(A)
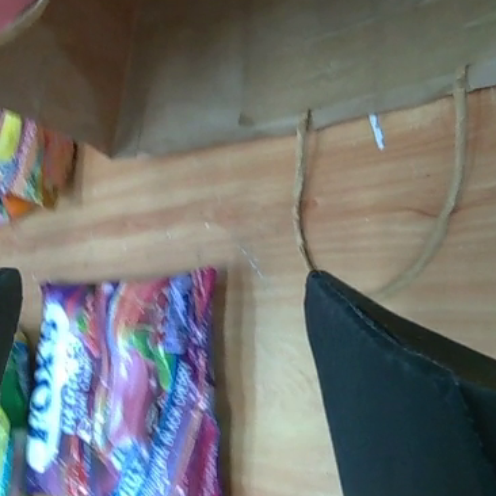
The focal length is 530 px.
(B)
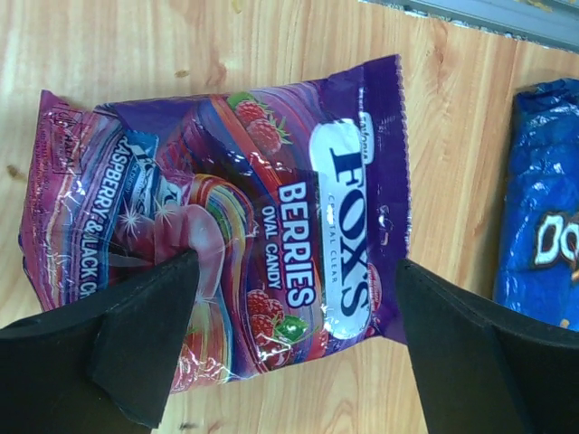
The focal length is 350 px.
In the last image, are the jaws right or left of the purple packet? right
